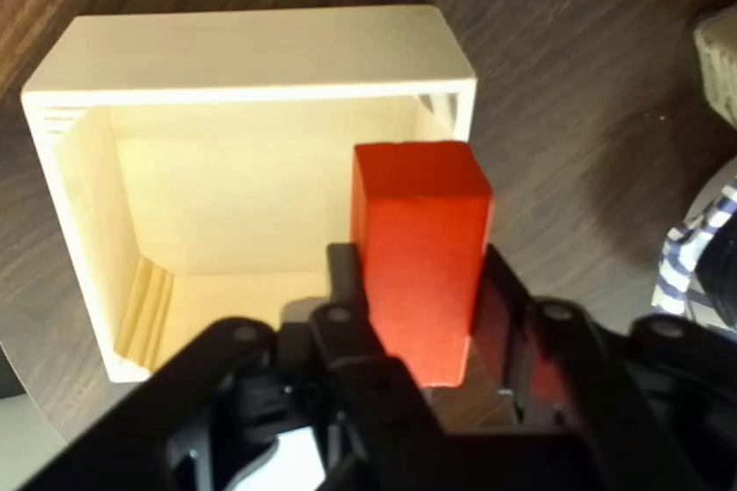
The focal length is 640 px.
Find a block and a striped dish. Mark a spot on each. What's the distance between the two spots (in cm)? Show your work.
Block: pixel (421, 245), depth ≈ 14.8 cm
Striped dish: pixel (674, 271), depth ≈ 27.5 cm
Difference across the image ≈ 13.4 cm
Depth difference = 27.5 - 14.8 = 12.7 cm
Total distance = √(difference across the image² + depth difference²) = √(13.4² + 12.7²) = 18.5 cm
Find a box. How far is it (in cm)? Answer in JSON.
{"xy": [252, 57], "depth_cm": 20.0}
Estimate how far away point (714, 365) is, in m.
0.11
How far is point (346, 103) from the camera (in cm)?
25.4
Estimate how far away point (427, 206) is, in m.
0.14
